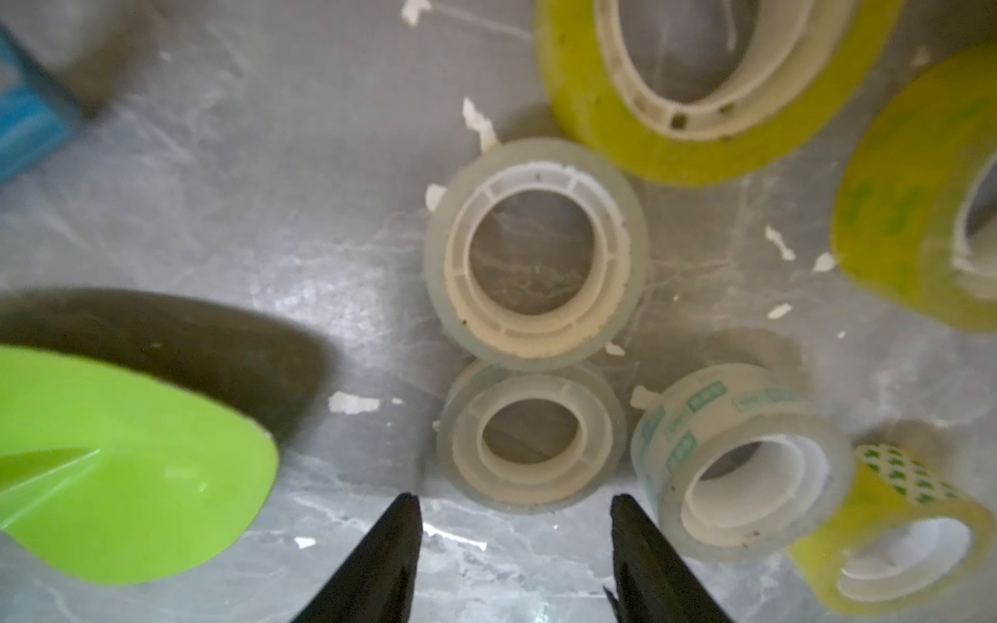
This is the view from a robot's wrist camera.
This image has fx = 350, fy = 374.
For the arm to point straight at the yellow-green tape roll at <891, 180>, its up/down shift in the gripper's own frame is 7.9 cm up.
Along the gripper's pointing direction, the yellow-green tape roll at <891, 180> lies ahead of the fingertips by 0.8 cm.
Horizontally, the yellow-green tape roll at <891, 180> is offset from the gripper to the right.
